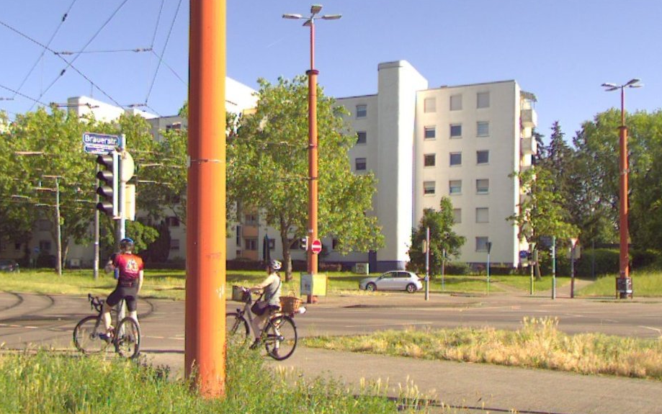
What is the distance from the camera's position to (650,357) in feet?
36.4

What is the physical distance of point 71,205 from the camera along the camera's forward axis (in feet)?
237

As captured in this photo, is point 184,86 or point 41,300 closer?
point 184,86

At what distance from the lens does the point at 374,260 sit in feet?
237

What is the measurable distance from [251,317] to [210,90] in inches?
212

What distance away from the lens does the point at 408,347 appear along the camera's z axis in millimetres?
12598

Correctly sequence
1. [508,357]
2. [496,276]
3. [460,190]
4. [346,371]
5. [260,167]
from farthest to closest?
[460,190] > [496,276] > [260,167] > [508,357] > [346,371]

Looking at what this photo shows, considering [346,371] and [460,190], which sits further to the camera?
[460,190]

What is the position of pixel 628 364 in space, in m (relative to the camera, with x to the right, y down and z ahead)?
(4.31, 2.24, 10.88)

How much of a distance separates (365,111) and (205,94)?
2804 inches

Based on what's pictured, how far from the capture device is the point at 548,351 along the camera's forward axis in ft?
38.1

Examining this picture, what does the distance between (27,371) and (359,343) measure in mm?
7029

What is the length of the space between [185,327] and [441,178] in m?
68.6

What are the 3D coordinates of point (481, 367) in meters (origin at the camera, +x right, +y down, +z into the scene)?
(2.16, 2.27, 10.58)

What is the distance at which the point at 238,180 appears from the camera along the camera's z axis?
52.6m

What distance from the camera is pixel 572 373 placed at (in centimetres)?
1021

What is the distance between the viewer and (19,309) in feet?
75.2

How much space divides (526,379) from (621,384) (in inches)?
44.7

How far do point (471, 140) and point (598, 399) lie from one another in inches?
2638

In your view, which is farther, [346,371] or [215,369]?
[346,371]

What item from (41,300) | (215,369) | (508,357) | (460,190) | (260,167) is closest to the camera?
(215,369)

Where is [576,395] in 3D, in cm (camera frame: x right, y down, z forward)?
(278, 209, 840)

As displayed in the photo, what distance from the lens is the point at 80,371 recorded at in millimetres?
7383
